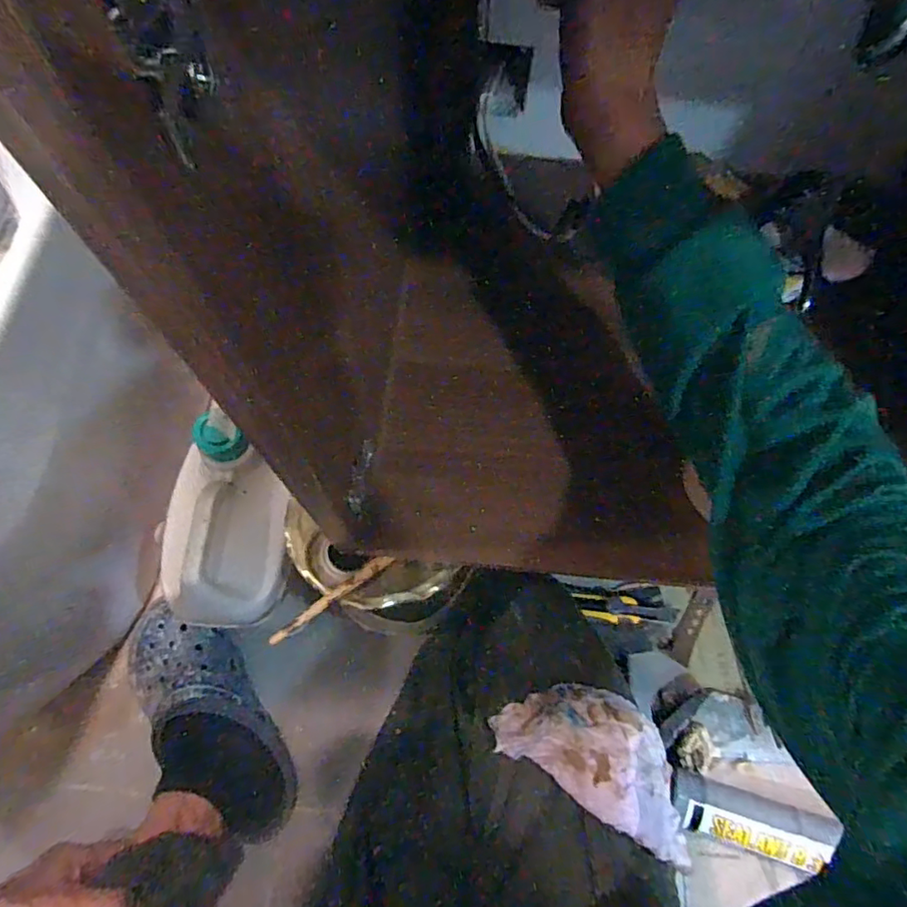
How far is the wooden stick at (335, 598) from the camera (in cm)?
43.4
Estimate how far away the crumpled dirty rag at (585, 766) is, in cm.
46.7
